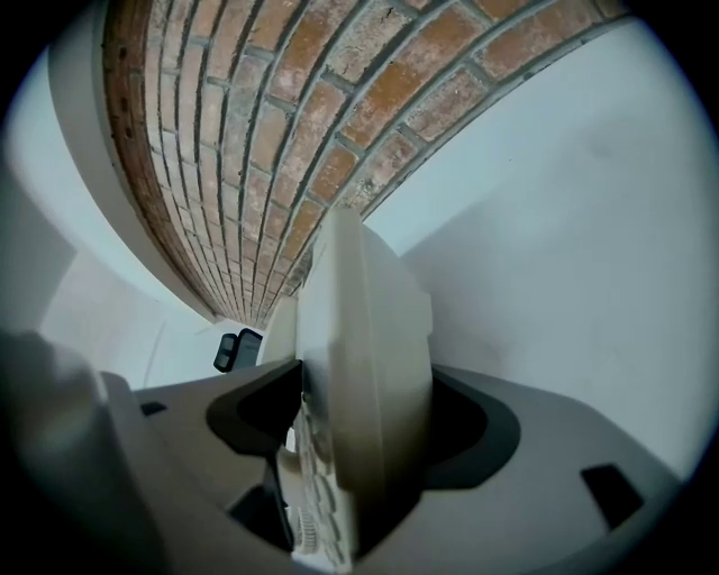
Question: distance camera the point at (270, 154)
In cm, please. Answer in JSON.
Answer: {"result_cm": 22.2}

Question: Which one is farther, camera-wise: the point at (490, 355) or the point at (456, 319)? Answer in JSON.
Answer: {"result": "point at (456, 319)"}

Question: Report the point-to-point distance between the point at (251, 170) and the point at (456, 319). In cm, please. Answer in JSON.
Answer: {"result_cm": 38.2}

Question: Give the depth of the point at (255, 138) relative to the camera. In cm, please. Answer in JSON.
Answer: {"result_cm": 19.8}

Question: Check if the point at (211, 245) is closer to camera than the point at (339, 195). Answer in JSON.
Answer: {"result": false}

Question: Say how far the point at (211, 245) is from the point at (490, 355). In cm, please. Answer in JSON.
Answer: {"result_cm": 73.5}

